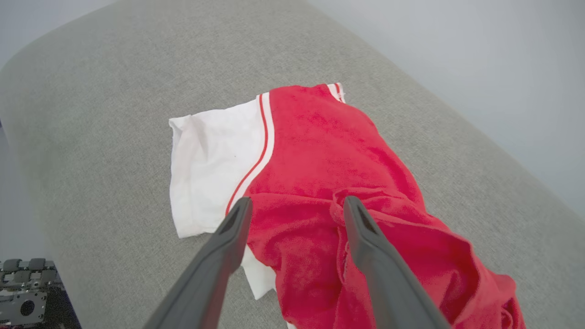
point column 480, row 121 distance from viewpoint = 0.405 m
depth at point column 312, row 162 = 0.221 m
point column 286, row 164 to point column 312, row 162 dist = 0.026 m
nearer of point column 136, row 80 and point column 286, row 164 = point column 286, row 164
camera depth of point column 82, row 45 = 0.323 m
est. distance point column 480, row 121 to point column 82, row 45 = 0.669 m
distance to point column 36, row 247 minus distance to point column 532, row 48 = -0.066 m
